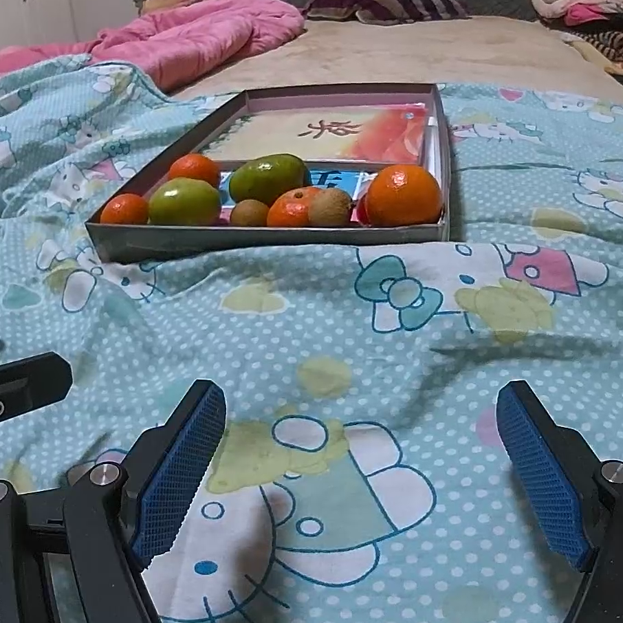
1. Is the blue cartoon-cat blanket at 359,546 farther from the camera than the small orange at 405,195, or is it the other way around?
The small orange
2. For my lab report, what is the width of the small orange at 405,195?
38 mm
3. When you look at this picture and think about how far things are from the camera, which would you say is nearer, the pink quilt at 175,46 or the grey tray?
The grey tray
